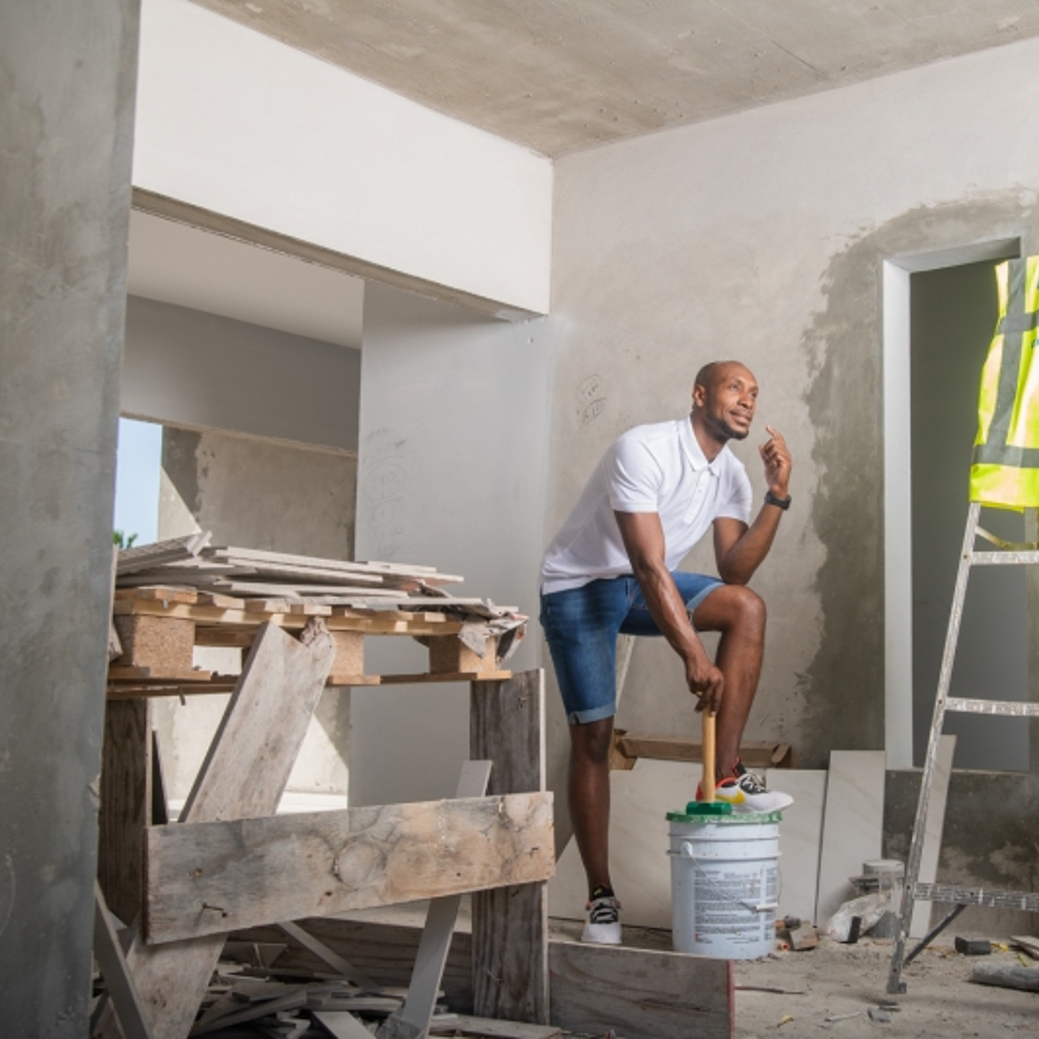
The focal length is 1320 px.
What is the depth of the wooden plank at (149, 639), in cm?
227.7
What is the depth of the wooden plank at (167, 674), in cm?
226.1
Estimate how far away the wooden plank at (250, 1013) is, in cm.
267.0
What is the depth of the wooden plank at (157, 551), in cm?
234.0
